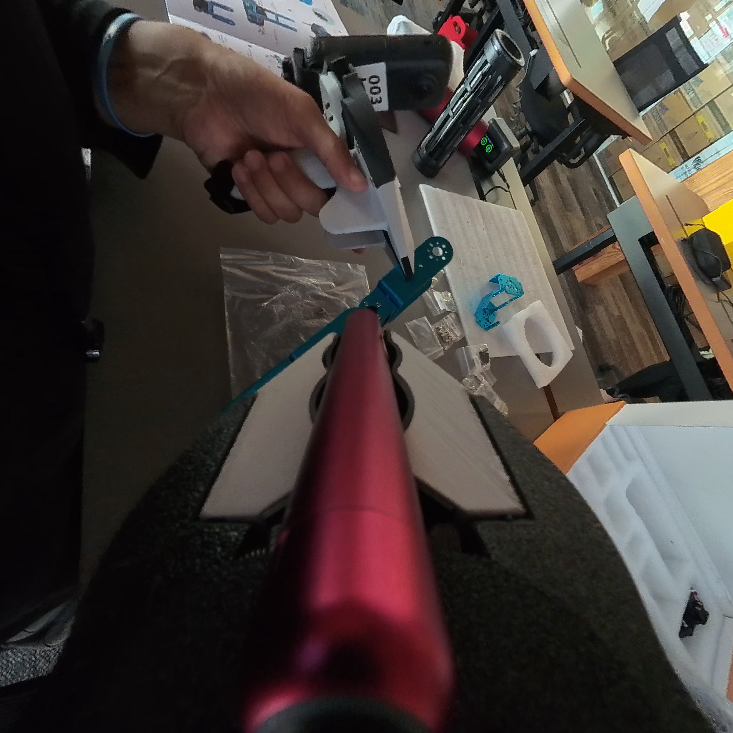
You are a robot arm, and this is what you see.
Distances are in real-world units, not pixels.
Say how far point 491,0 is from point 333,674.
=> They're about 3.830 metres apart.
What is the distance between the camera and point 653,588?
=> I'd say 0.395 metres.
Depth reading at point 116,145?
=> 0.251 metres, roughly.
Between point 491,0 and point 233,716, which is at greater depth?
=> That would be point 491,0.
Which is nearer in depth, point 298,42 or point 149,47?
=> Point 149,47, I think.
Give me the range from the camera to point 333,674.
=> Point 333,674 sits about 0.040 metres away.
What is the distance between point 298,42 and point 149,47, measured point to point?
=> It comes to 0.390 metres.
